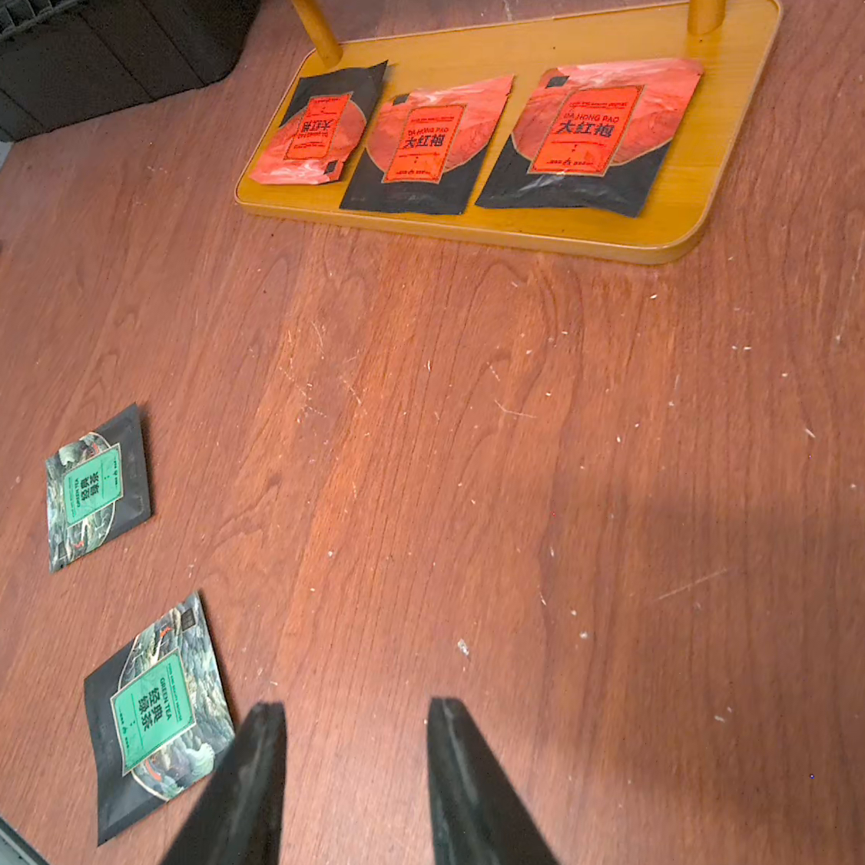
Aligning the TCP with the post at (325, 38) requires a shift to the left.
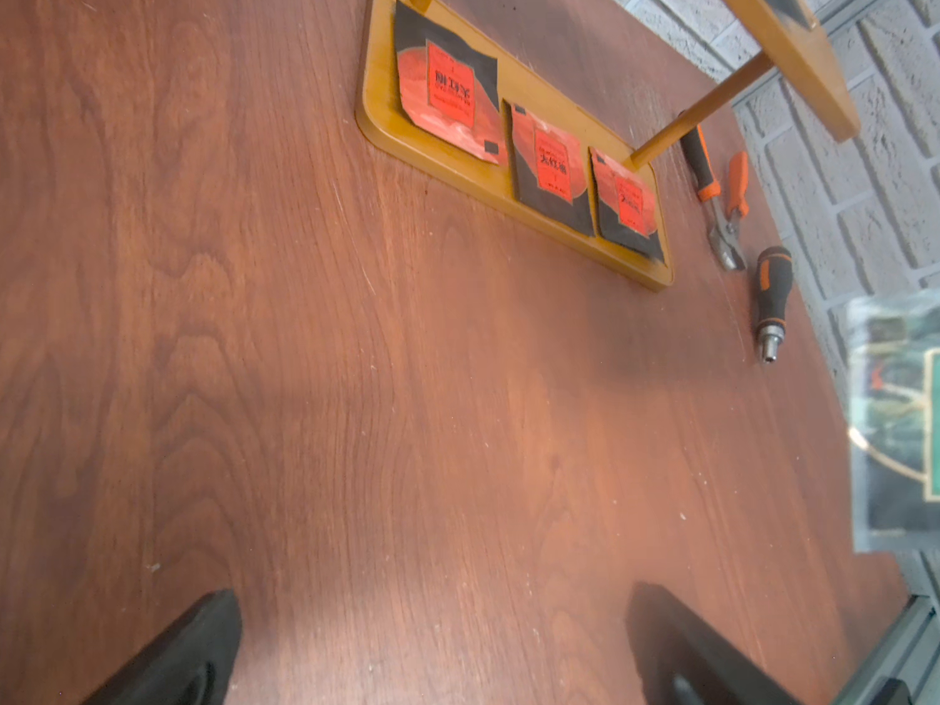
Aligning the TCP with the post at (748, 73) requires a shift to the right.
